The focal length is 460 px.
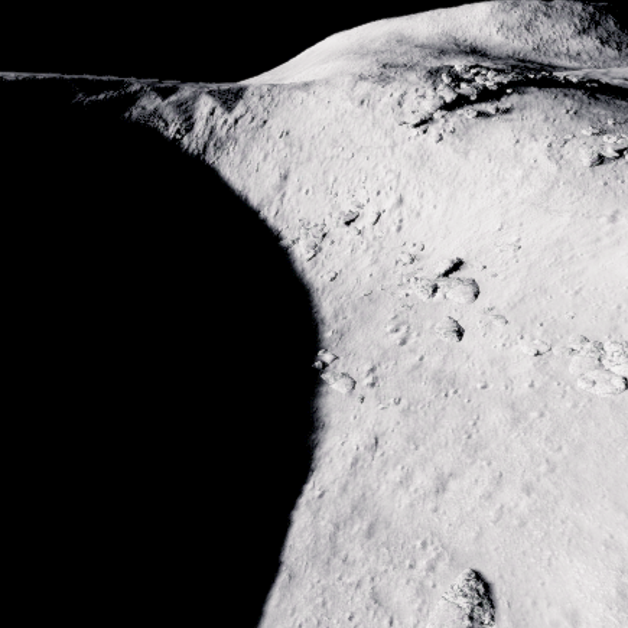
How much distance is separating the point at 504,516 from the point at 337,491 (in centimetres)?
483

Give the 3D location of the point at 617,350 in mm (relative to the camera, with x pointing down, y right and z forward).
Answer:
(1234, 10429, 16359)

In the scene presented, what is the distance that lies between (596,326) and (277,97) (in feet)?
116

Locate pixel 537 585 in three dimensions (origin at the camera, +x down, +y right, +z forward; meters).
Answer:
(5.89, 4.85, 10.24)

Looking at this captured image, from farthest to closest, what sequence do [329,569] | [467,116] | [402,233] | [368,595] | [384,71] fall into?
[384,71]
[467,116]
[402,233]
[329,569]
[368,595]

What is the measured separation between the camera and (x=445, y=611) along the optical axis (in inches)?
396

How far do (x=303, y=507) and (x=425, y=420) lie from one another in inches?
215

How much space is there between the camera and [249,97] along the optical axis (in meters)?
44.7

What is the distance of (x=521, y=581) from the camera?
34.2ft

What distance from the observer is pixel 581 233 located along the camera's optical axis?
2375 cm

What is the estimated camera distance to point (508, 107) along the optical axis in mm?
34714

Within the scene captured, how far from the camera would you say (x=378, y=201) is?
104 feet

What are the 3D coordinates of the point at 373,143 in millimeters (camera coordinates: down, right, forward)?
(-13122, 4548, 35768)

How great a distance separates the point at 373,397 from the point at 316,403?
7.65 ft

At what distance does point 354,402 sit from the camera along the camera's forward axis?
1886 cm

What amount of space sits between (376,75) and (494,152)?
1801cm

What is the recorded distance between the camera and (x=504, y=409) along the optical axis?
1605 cm

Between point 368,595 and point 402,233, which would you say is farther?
point 402,233

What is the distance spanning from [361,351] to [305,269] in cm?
963

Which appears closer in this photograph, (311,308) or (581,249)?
(581,249)

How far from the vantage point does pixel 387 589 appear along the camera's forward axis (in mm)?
10928

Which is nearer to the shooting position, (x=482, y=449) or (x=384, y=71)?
(x=482, y=449)

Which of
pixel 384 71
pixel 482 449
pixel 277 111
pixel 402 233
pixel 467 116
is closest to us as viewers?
pixel 482 449
